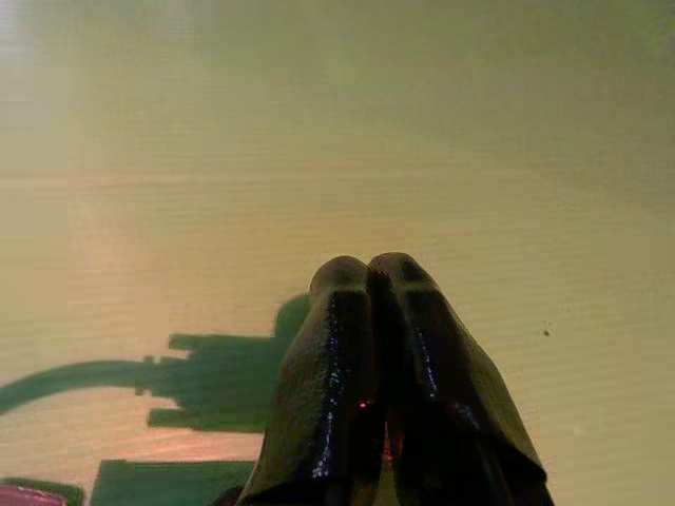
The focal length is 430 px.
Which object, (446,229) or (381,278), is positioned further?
(446,229)

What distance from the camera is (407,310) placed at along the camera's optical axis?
2.85 inches

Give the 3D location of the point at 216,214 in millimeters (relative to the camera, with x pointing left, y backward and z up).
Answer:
(35, -127, 10)

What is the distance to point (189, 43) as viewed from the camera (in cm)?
16.6

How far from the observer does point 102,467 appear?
9.1 centimetres

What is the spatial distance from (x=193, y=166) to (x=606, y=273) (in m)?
0.139

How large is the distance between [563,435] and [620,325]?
0.145ft

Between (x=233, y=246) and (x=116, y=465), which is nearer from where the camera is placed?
(x=116, y=465)

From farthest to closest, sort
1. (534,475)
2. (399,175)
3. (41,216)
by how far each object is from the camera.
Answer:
(399,175) > (41,216) > (534,475)

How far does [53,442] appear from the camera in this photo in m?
0.090

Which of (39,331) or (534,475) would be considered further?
(39,331)

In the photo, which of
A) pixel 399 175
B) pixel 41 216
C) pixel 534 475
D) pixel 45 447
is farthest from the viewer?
pixel 399 175

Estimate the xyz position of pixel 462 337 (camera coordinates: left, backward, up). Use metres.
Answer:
(-0.021, -0.068, -0.014)

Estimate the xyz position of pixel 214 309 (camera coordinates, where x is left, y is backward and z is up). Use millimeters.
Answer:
(31, -111, -16)

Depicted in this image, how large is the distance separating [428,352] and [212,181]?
0.094m

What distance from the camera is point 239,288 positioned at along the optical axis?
11.5 centimetres

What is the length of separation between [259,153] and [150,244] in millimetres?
48

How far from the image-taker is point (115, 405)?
0.317 ft

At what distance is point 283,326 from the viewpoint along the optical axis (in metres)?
0.112

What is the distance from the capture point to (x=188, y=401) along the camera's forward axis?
10.1 cm

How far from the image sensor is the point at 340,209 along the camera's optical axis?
5.34 inches

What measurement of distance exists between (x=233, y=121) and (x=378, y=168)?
0.174ft

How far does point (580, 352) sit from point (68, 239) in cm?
14.6
